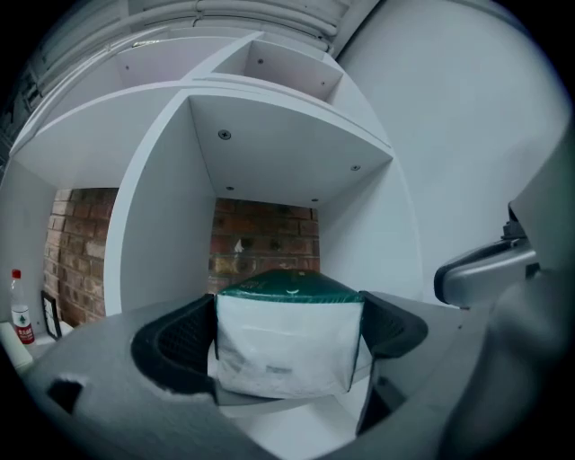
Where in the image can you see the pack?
(288, 346)

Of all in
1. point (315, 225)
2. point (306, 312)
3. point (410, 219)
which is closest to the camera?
point (306, 312)

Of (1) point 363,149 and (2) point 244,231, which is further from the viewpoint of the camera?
(2) point 244,231

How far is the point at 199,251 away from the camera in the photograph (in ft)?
0.618

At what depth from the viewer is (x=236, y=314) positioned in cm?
6.1

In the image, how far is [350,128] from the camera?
13.1 cm

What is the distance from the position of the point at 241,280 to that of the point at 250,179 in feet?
0.855

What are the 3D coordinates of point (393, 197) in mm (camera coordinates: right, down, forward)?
(147, -44, 159)

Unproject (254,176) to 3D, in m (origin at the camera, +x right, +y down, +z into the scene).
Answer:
(-0.055, -0.087, 0.212)

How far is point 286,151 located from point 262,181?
8.1 cm

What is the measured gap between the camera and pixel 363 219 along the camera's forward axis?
21.2 centimetres

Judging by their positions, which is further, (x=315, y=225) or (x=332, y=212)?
(x=315, y=225)

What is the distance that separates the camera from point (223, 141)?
5.34 inches

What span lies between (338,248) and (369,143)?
0.201 m

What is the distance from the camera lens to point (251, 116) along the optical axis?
10.9 cm

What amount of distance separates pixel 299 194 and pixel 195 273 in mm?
236

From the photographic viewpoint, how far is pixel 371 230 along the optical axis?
0.642 feet

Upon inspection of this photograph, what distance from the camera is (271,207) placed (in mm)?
408
